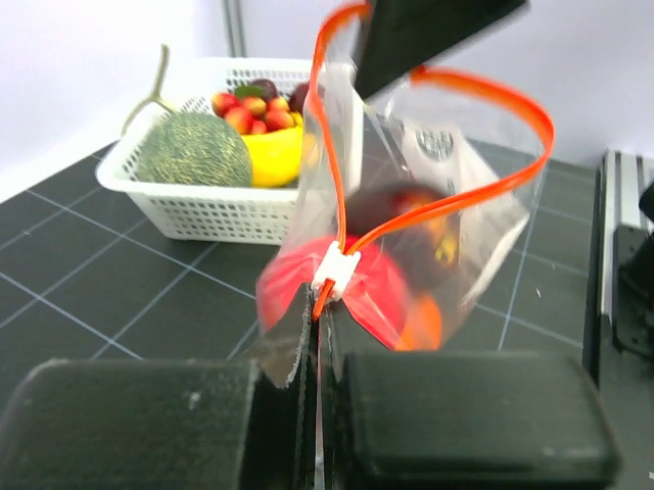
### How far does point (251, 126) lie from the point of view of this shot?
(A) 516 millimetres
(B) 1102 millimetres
(A) 516 millimetres

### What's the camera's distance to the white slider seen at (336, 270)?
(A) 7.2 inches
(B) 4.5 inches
(B) 4.5 inches

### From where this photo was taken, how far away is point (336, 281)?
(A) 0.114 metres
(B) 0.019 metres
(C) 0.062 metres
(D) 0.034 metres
(A) 0.114 metres

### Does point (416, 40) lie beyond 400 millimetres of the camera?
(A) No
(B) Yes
(A) No

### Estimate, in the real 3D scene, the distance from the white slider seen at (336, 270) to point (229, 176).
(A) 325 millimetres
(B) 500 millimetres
(A) 325 millimetres

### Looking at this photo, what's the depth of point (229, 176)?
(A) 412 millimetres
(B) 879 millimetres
(A) 412 millimetres

